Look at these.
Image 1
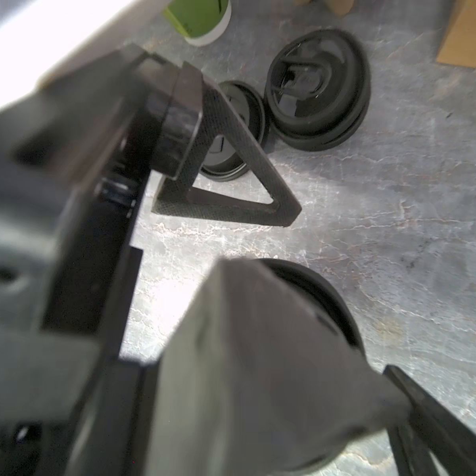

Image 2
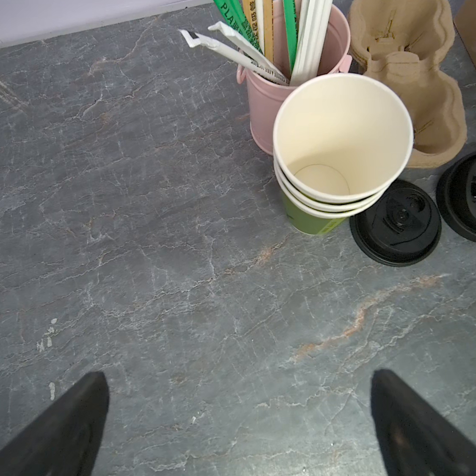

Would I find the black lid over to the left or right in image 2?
right

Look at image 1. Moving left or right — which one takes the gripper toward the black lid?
right

